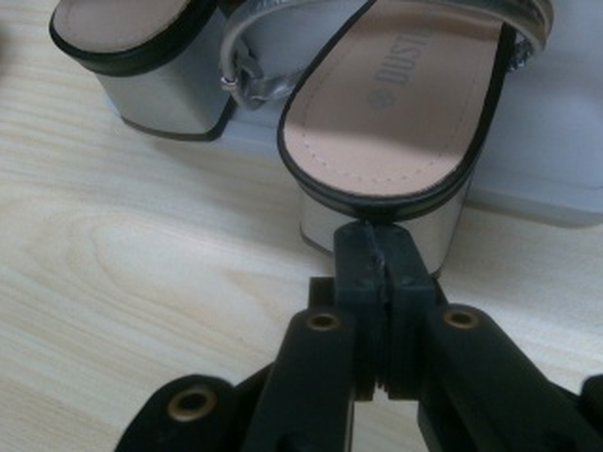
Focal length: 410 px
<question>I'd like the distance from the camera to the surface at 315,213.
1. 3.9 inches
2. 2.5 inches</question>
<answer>1. 3.9 inches</answer>
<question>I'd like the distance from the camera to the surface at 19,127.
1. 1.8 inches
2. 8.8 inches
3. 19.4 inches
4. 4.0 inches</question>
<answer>2. 8.8 inches</answer>
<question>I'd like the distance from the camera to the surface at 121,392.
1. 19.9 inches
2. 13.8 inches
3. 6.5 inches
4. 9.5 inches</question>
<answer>3. 6.5 inches</answer>
